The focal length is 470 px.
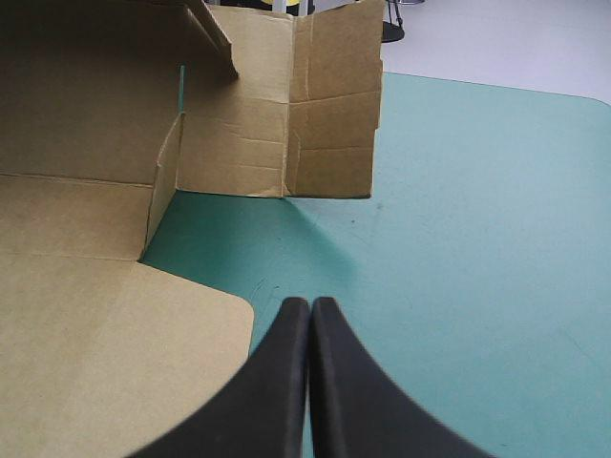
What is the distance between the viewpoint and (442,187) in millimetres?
483

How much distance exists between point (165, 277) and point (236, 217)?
9.0 centimetres

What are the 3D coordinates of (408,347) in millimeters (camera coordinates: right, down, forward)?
(71, 97, 325)

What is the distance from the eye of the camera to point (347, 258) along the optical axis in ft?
1.278

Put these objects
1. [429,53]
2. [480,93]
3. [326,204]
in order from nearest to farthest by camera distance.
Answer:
[326,204]
[480,93]
[429,53]

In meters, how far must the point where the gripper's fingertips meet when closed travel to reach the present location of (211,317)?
0.220

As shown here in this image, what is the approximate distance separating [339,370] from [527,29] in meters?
3.646

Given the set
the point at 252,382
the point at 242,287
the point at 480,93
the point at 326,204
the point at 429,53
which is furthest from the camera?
the point at 429,53

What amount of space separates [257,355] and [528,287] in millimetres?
348

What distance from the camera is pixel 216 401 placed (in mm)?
74

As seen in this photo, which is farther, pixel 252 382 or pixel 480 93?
pixel 480 93

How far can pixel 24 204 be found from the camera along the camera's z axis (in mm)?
402

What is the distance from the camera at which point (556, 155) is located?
0.555 m

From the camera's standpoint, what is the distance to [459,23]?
3210mm

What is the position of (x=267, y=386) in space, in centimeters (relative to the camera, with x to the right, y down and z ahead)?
(-0.6, 3.0, 7.8)

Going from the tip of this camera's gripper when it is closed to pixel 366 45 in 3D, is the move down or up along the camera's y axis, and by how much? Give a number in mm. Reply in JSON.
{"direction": "up", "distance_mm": 169}

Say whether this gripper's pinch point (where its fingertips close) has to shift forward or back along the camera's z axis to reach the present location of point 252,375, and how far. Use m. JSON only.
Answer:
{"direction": "back", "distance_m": 0.041}

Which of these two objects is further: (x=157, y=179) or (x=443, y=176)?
(x=443, y=176)

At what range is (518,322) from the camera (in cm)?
35.1

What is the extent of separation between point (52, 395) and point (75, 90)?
287mm

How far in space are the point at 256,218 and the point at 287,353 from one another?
333 millimetres

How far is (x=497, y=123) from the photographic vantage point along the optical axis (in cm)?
60.8

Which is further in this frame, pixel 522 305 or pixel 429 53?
pixel 429 53

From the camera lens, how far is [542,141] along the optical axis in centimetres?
57.8

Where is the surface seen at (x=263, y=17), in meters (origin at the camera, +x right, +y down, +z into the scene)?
(-0.040, -0.189, 0.474)

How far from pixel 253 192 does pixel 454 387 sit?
0.245 metres

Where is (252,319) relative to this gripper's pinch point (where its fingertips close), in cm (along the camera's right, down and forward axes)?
(-3.7, 4.6, 20.6)
